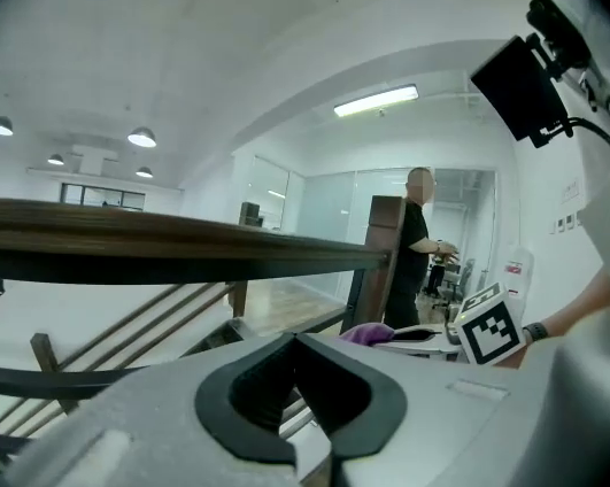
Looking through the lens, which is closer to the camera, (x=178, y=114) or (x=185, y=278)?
(x=185, y=278)

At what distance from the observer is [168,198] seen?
548.7 centimetres

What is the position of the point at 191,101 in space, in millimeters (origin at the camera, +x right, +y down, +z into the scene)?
(-2243, -2942, 2544)

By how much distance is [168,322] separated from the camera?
1248 mm

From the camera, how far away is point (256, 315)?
6.274ft

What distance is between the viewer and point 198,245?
187mm

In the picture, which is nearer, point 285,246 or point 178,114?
point 285,246

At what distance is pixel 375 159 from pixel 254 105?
2051 mm

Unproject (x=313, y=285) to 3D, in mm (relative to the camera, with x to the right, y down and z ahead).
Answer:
(166, 836, 3406)

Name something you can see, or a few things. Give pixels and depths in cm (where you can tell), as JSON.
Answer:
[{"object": "cloth", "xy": [369, 333], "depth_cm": 23.9}, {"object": "handrail", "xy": [152, 248]}]

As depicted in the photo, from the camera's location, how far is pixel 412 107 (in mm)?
2198

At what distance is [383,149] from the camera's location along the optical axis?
8.542 feet

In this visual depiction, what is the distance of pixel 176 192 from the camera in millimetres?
5653

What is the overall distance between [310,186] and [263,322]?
2862mm

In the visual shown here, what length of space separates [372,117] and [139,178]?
7.340 metres

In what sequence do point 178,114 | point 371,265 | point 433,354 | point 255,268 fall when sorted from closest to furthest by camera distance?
point 433,354, point 255,268, point 371,265, point 178,114

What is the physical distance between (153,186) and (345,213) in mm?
6850

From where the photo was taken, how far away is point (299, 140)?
3473mm
